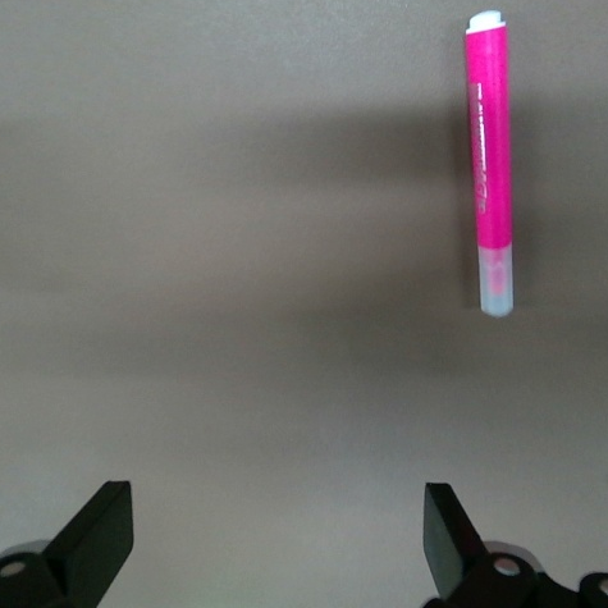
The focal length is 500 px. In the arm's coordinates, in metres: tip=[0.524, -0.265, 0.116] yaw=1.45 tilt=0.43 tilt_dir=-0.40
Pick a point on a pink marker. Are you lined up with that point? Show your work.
Pink marker: at (488, 73)
Where the gripper would land: (318, 315)
Offset right in the picture ≈ 0.071 m
Offset up in the picture ≈ 0.119 m
Picture right, in the arm's axes = (cos(yaw), sin(yaw)) = (cos(1.45), sin(1.45)) = (0.121, 0.993)
Picture up, in the arm's axes = (-sin(yaw), cos(yaw)) = (-0.993, 0.121)
Move = offset right * picture right + offset up * picture up = 0.071 * (0.121, 0.993) + 0.119 * (-0.993, 0.121) = (-0.110, 0.085) m
Target = tip + move = (0.524, -0.265) + (-0.110, 0.085) = (0.414, -0.180) m
Distance to move = sqrt((-0.110)^2 + 0.085^2) = 0.139 m
Lined up (within 0.02 m)? 0.139 >= 0.02, so no
